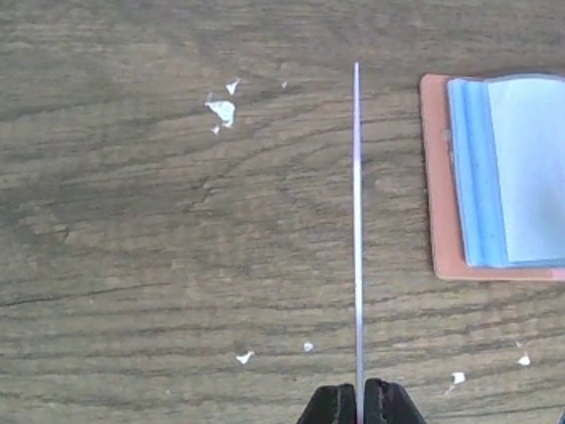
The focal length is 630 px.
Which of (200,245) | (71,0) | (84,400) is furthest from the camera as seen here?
(71,0)

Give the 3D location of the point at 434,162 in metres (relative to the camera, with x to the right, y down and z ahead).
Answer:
(0.075, -0.024, 0.302)

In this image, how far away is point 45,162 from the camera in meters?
0.289

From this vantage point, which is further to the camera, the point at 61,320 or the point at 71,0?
the point at 71,0

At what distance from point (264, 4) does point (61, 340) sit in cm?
18.4

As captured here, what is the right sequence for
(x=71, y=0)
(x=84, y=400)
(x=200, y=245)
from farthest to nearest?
(x=71, y=0), (x=200, y=245), (x=84, y=400)

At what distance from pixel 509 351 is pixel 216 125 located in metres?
0.171

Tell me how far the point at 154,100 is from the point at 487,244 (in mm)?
168

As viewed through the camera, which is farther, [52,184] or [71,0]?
[71,0]

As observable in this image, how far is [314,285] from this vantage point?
11.09 inches

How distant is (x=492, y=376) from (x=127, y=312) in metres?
0.162

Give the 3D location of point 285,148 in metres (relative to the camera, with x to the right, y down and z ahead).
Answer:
(0.002, -0.030, 0.299)

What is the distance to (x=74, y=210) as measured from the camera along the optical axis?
0.931 ft

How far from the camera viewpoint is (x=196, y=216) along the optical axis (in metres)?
0.287

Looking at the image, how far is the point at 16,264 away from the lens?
27.6 centimetres

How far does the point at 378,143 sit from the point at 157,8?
0.127 metres

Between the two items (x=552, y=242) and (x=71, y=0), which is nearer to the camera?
(x=552, y=242)

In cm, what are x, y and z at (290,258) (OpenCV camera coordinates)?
(0.4, 2.1, 28.4)

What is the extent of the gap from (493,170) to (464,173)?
14 mm

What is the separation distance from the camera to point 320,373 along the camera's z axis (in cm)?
27.1

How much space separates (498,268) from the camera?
287 millimetres

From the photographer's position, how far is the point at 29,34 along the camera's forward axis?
305 mm

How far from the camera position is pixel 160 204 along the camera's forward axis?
28.7cm
